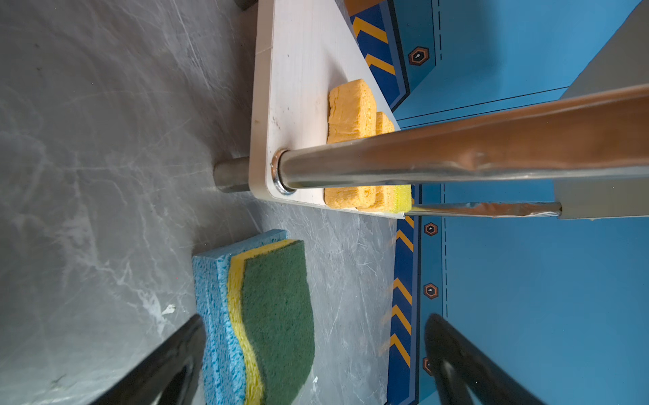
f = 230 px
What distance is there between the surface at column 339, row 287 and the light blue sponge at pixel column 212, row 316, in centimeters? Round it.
26
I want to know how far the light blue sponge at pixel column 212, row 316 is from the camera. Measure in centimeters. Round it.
16
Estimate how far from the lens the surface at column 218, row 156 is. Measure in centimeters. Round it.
19
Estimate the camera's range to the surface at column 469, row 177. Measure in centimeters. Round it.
10
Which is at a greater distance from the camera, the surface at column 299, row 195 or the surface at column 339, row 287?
surface at column 339, row 287
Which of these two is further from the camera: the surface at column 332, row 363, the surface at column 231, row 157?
surface at column 332, row 363
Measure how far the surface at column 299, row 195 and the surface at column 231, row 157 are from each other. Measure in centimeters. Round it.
7
